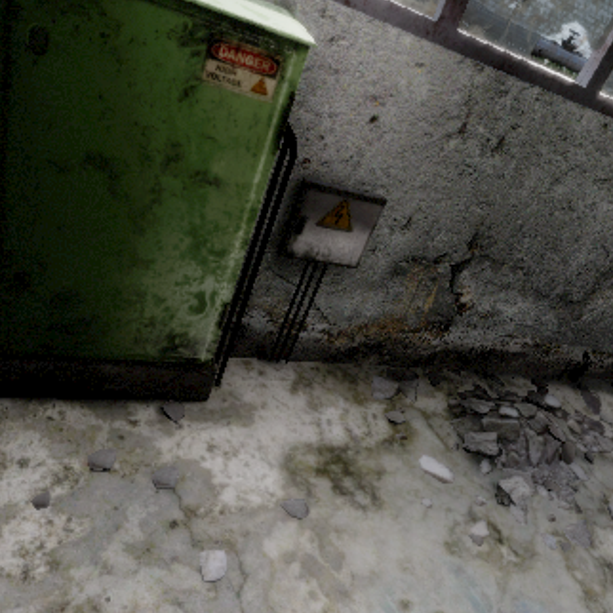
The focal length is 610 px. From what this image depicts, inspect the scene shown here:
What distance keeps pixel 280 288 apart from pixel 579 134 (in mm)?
2515

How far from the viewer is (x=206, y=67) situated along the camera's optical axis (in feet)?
10.3

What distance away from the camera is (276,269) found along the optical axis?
456 cm

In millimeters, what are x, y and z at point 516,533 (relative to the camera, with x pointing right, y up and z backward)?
(1635, -1771, -4360)

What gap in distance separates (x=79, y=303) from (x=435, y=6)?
2729 mm

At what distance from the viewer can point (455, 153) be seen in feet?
14.3

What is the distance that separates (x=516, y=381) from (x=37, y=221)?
4.66 metres

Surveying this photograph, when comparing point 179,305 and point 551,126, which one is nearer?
point 179,305

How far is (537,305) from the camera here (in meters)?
5.65

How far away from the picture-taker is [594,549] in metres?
4.48

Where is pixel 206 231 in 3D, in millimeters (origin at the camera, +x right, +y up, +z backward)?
(-539, 395, -3668)

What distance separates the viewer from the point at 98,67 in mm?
3023

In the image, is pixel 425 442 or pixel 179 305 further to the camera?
pixel 425 442

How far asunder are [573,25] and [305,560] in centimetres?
3341

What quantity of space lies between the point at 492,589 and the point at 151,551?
226cm

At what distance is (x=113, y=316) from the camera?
386 centimetres

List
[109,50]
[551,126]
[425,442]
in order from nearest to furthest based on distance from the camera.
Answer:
[109,50]
[551,126]
[425,442]

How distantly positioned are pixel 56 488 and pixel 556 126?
409 centimetres

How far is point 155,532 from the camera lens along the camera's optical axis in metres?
3.51

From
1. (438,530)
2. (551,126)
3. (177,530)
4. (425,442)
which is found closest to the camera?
(177,530)

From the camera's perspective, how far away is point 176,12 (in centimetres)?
297

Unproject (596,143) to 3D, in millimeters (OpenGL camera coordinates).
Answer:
(2251, 1230, -4633)

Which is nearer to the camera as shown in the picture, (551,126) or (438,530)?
(438,530)
